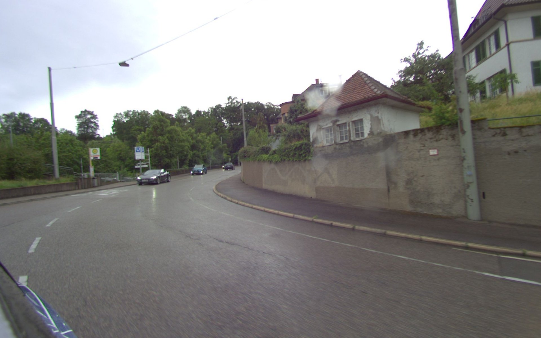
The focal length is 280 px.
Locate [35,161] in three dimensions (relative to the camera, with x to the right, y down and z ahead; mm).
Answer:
(-16507, -458, 20107)

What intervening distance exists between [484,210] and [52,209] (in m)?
15.9

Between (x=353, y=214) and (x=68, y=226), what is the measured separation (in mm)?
8849

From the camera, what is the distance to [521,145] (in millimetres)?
8202

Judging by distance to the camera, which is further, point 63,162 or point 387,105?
point 63,162

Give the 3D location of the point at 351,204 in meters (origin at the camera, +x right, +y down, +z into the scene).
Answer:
(3.46, 1.45, 11.47)

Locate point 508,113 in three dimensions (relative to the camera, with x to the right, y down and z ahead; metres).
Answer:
(9.34, -2.06, 10.84)

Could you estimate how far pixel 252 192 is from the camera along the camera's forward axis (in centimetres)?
1669

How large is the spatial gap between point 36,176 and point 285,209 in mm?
19588

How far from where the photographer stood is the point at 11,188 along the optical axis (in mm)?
16055

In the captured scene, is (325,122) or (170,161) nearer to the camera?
(325,122)

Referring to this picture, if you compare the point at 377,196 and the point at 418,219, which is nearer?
the point at 418,219

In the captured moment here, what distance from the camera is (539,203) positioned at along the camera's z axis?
7919 millimetres

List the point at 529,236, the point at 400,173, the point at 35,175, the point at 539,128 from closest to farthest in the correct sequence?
the point at 529,236 → the point at 539,128 → the point at 400,173 → the point at 35,175

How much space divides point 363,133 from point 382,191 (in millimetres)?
2396

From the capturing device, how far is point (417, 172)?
391 inches

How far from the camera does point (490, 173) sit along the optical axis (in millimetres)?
8639

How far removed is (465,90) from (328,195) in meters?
6.22

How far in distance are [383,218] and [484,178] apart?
326 cm

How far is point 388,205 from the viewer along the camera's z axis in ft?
34.5

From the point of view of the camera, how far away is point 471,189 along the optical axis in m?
8.58

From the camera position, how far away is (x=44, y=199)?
51.6 ft

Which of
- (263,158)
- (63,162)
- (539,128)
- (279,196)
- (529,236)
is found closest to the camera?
(529,236)
